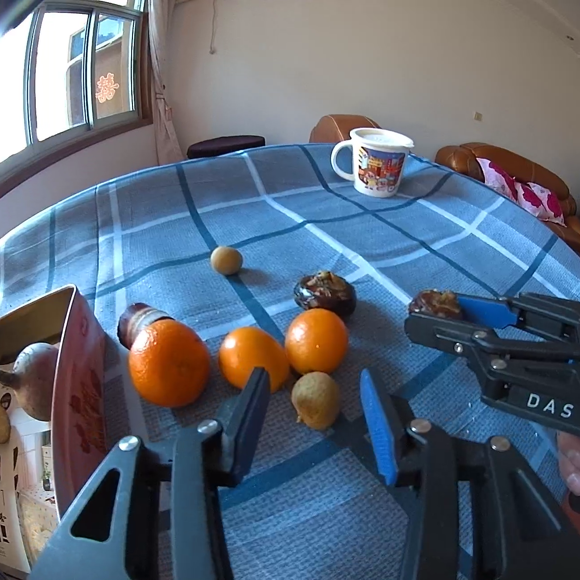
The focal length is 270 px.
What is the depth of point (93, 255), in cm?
23.8
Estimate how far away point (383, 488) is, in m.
0.110
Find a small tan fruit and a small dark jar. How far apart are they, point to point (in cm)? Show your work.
Small tan fruit: pixel (316, 400), depth ≈ 12.7 cm
Small dark jar: pixel (138, 318), depth ≈ 14.3 cm
Gap in the image plane ≈ 11.6 cm
Depth gap = 14.3 - 12.7 = 1.6 cm
Total distance = √(gap in the image plane² + depth gap²) = √(11.6² + 1.6²) = 11.7 cm
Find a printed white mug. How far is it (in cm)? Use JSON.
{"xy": [376, 164], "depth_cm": 35.7}
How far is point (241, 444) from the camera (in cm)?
7.1
